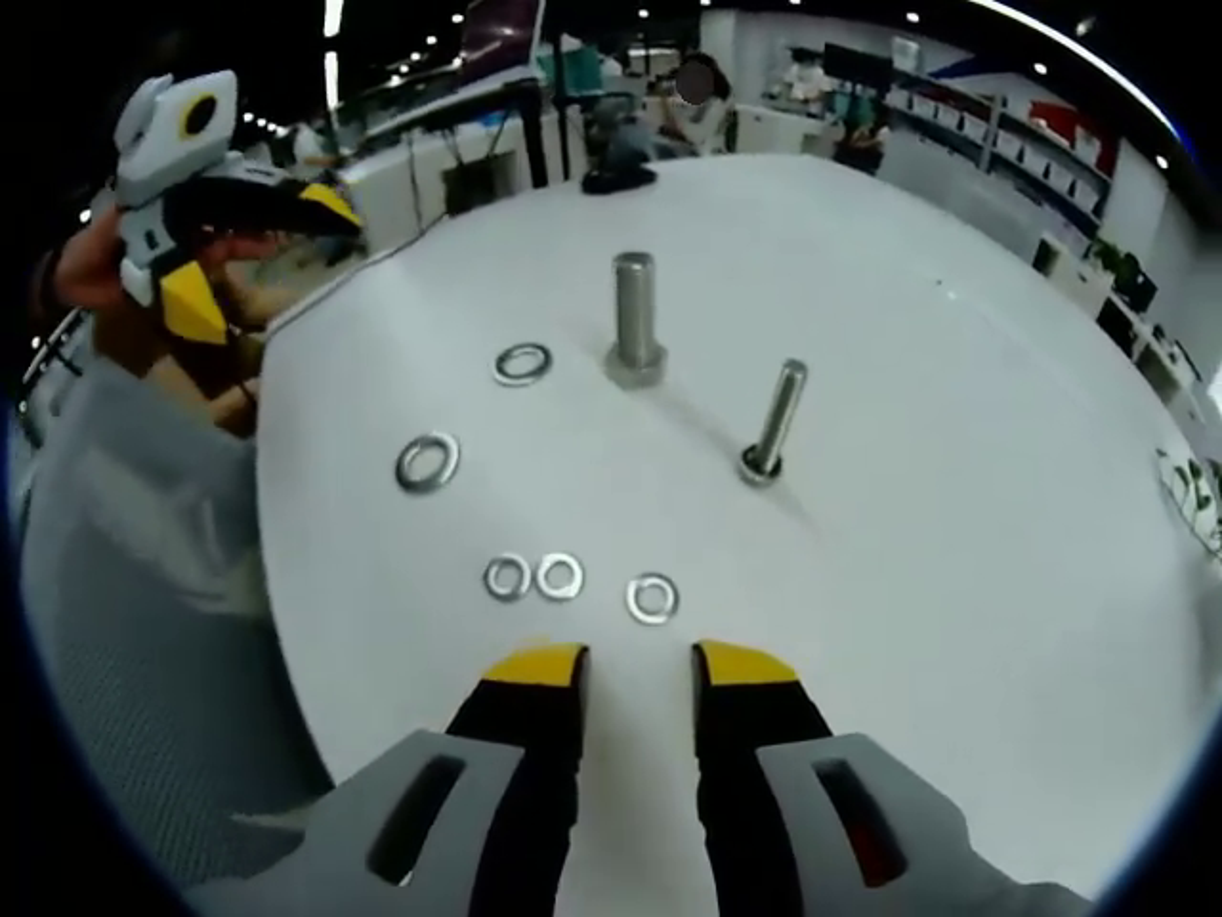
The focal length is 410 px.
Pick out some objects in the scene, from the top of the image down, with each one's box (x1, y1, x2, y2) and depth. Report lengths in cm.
1. silver metal screw: [605, 252, 666, 390], 19.8 cm
2. silver metal washer: [495, 342, 552, 388], 22.2 cm
3. silver metal screw: [739, 359, 808, 487], 16.3 cm
4. silver metal washer: [395, 432, 460, 495], 19.1 cm
5. silver metal washer: [483, 552, 533, 604], 14.8 cm
6. silver metal washer: [626, 573, 680, 627], 14.1 cm

